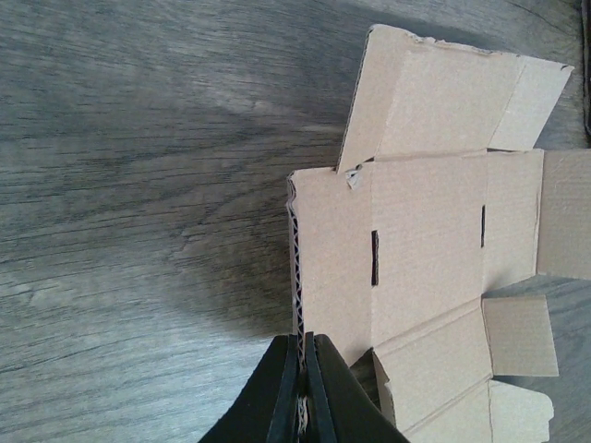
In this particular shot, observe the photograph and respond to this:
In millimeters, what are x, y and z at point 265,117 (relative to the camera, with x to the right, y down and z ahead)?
(-17, -53, 181)

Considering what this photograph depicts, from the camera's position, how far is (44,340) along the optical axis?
14.0 cm

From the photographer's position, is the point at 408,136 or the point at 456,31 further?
the point at 456,31

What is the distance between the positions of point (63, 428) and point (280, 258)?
0.12 metres

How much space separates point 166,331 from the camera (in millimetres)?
161

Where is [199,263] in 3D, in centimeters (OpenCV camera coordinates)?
(-4.6, 1.8, 16.7)

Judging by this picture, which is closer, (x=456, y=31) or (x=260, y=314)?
(x=260, y=314)

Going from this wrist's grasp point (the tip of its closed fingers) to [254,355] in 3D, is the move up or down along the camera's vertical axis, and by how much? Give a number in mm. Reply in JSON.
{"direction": "down", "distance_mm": 31}

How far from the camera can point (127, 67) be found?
0.15 meters

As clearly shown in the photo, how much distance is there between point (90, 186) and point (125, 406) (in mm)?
95

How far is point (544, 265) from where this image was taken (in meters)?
0.27

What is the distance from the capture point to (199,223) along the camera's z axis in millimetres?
167

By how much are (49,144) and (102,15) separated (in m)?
0.06

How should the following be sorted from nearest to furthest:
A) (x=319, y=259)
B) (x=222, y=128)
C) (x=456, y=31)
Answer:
(x=319, y=259)
(x=222, y=128)
(x=456, y=31)

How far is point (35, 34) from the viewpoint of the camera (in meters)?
0.14

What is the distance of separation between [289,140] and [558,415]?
1.080 feet

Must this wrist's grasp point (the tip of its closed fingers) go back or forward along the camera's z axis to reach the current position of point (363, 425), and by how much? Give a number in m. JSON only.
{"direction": "back", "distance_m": 0.042}

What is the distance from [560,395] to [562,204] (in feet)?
0.56

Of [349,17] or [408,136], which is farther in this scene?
[349,17]

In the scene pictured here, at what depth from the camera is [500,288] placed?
0.870ft

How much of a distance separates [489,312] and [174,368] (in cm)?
20.7

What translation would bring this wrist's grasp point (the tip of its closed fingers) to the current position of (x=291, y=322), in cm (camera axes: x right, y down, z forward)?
(-0.5, 1.7, 9.4)

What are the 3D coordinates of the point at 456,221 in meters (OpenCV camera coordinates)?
(0.094, -0.002, 0.216)

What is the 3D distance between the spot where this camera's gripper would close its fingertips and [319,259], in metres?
0.06

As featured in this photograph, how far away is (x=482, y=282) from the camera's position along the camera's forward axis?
241mm

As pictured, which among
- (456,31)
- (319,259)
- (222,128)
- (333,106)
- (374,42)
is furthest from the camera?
(456,31)

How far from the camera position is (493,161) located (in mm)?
227
